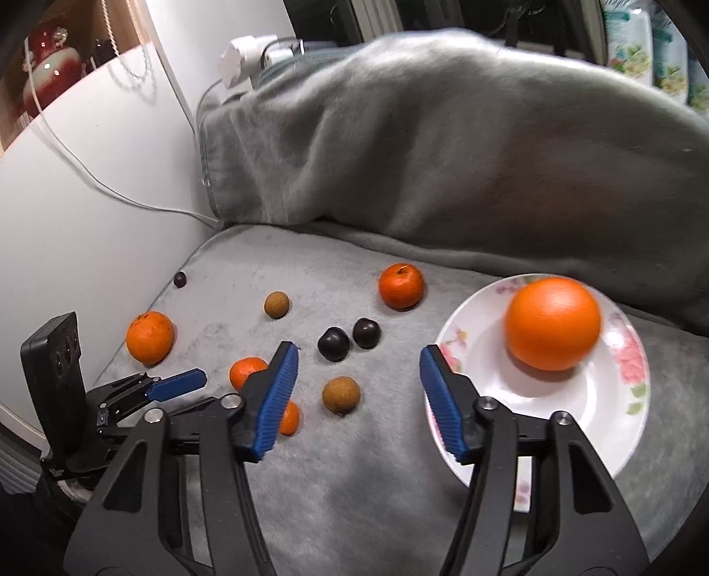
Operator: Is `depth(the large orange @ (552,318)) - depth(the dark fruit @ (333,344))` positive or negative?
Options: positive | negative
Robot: negative
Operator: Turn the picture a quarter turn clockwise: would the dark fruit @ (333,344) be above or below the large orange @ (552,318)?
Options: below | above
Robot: above
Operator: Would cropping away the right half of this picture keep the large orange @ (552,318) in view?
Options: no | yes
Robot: no
